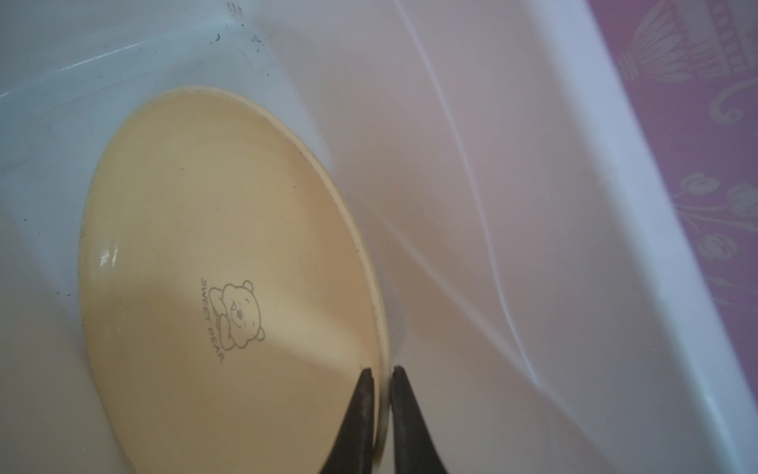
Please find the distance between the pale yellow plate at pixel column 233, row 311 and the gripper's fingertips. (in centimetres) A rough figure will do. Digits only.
9

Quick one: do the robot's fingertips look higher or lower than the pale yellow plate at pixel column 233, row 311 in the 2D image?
lower

